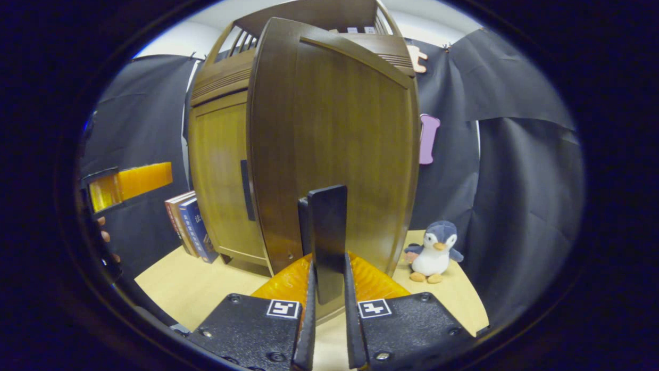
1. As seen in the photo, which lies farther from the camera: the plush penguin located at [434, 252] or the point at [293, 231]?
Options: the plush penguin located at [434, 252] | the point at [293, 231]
the plush penguin located at [434, 252]
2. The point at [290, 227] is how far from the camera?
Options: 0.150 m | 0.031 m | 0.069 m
0.150 m
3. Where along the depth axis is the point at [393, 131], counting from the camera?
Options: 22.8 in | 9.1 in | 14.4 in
9.1 in
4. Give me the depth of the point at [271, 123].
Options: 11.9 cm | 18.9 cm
11.9 cm
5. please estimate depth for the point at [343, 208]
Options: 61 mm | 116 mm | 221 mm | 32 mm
116 mm
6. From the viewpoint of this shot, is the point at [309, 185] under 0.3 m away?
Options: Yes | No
Yes
